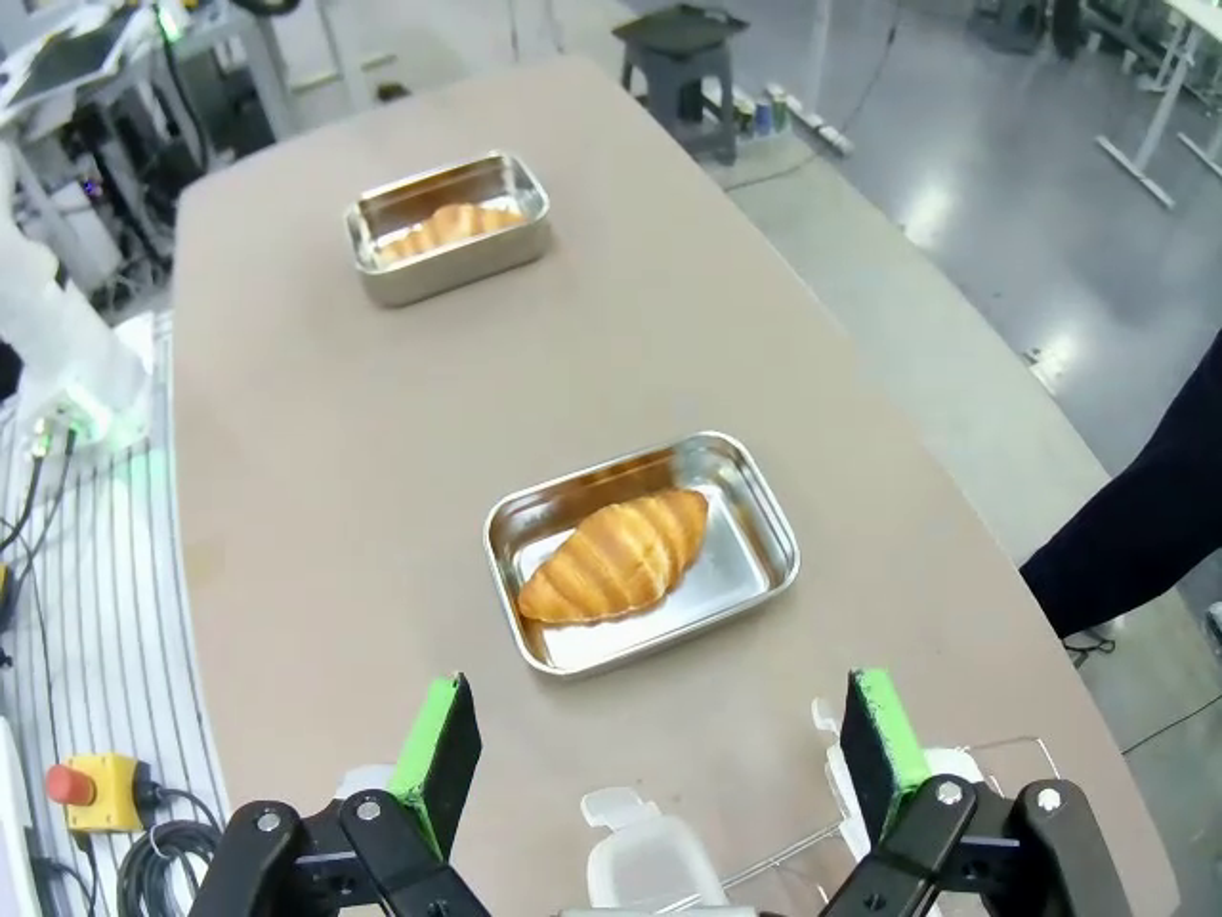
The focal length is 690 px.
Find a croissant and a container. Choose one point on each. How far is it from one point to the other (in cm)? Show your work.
Croissant: pixel (631, 553), depth ≈ 43.5 cm
Container: pixel (749, 558), depth ≈ 47.9 cm
Offset across the image ≈ 8.6 cm
Depth offset = 47.9 - 43.5 = 4.4 cm
Straight-line distance = sqrt(offset across the image^2 + depth offset^2) = sqrt(8.6^2 + 4.4^2) = 9.7 cm
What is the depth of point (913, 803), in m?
0.087
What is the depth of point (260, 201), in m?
0.725
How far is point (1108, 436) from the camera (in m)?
1.541
